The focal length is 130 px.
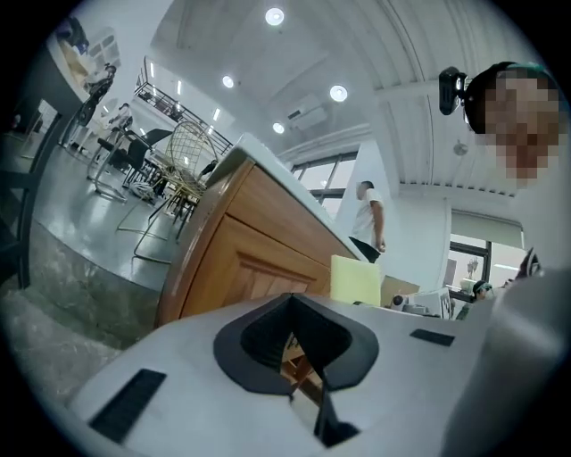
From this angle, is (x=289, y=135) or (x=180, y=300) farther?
(x=289, y=135)

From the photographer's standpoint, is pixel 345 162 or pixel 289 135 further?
pixel 289 135

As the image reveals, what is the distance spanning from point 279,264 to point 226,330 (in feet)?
0.52

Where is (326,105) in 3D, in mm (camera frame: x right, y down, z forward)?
(1225, -3870, 3335)

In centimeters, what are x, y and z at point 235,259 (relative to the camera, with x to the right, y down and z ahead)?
(-6.9, 4.1, 16.5)

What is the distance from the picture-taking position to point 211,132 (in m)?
4.54

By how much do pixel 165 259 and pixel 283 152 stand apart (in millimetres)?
6485

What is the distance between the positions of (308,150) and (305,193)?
6.02 metres

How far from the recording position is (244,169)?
0.493 ft

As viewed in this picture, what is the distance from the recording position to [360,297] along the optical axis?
138 mm

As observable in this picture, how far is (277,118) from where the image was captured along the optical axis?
4464 mm

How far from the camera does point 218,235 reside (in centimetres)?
14.7

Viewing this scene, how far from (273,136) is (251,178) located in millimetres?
6677

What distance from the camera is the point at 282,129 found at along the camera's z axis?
498.1 centimetres

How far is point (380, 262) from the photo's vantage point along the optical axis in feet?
6.84

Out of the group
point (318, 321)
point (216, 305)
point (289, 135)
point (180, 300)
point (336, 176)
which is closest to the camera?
point (318, 321)

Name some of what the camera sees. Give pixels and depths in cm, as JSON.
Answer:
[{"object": "cloth", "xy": [354, 278], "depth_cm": 14.5}]

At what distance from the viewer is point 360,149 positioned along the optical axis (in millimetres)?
3561
